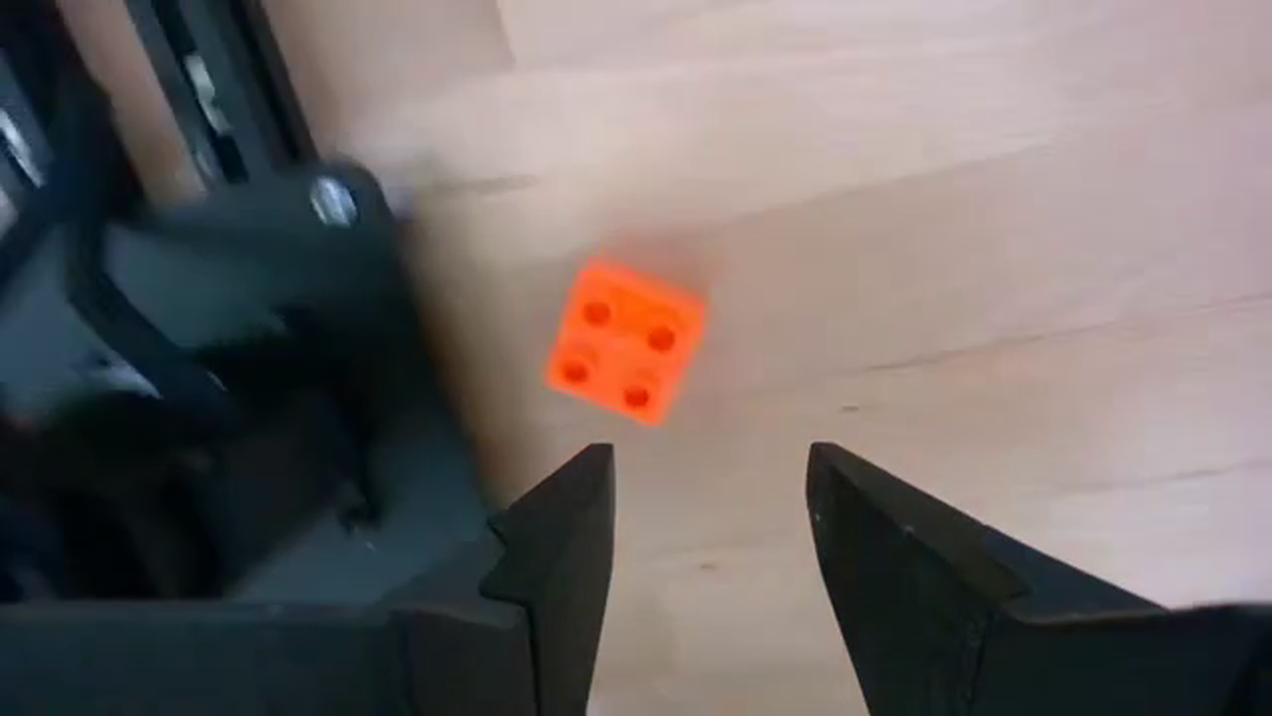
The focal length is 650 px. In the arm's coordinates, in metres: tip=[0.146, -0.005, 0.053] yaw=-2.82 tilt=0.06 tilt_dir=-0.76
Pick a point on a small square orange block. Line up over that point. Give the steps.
Small square orange block: at (627, 345)
Spot straight below the gripper: (687, 371)
Gap right in the image ≈ -0.015 m
Gap up in the image ≈ 0.006 m
Image right, in the arm's axes = (cos(yaw), sin(yaw)) = (cos(-2.82), sin(-2.82)) = (-0.949, -0.316)
Image up, in the arm's axes = (-sin(yaw), cos(yaw)) = (0.316, -0.949)
Move = gap right × image right + gap up × image up = -0.015 × (-0.949, -0.316) + 0.006 × (0.316, -0.949) = (0.016, -0.001) m
Target = tip + move = (0.146, -0.005) + (0.016, -0.001) = (0.162, -0.006) m
Length of the move = √(0.016² + (-0.001)²) = 0.016 m
Lined up already (within 0.02 m)? 0.016 < 0.02, so yes
